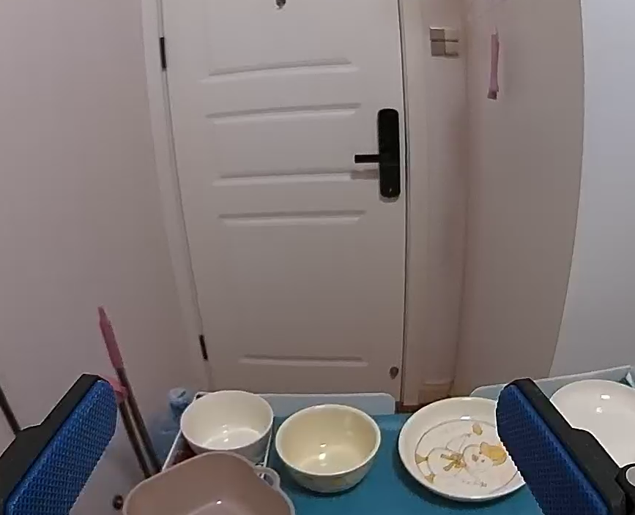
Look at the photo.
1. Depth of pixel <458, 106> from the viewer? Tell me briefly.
Around 1180 millimeters.
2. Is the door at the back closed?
Yes, it's closed.
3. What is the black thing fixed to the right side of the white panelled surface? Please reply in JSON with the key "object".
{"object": "door handle"}
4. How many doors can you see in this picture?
There is one door.
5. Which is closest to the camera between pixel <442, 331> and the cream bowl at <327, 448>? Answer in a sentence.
The cream bowl at <327, 448> is in front.
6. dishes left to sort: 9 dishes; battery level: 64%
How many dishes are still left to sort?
There are 9 dishes left to sort.
